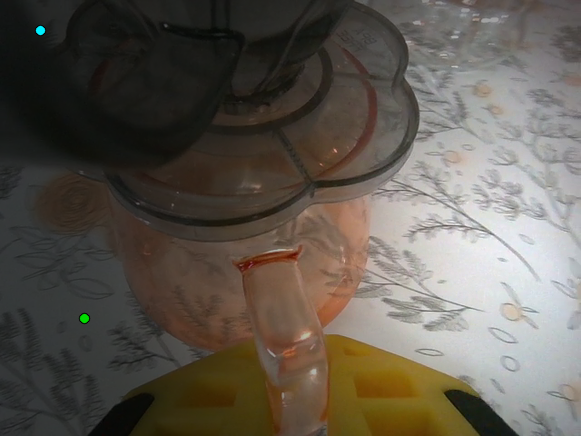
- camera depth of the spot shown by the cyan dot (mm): 244
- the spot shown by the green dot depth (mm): 148
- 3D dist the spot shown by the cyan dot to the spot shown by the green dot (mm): 216
